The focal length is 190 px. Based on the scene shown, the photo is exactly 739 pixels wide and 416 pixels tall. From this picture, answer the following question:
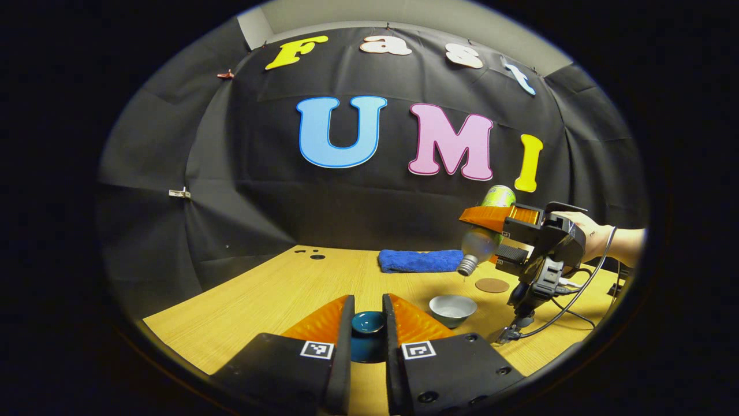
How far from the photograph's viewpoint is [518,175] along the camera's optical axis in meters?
0.628

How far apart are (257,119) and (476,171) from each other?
3.023 feet

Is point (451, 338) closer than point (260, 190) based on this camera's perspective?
Yes

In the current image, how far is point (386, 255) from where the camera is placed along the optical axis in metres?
0.604

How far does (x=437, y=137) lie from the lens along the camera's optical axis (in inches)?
23.95

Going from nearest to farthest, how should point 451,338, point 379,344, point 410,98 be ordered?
point 451,338, point 379,344, point 410,98

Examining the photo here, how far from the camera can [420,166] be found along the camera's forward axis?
2.068 feet

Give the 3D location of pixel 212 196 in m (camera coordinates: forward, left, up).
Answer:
(0.514, 0.595, 0.069)

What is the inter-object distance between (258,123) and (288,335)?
2.642 ft

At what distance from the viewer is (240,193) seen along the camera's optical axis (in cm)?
61.3

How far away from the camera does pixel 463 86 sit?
56.6cm

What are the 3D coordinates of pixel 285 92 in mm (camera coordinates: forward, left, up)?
(554, 345, 565)

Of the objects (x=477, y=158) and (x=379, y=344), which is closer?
(x=379, y=344)

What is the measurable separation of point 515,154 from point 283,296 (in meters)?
1.032

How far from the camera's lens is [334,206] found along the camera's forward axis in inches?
26.19

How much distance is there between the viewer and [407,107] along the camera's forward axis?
589mm

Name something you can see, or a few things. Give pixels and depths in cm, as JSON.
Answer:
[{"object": "blue cloth", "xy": [420, 261], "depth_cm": 53.0}, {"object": "coaster", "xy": [492, 285], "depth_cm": 36.1}, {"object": "dark teacup lid", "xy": [368, 323], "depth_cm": 10.5}, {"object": "desk", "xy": [277, 300], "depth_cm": 29.1}]

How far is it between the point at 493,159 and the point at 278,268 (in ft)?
2.992
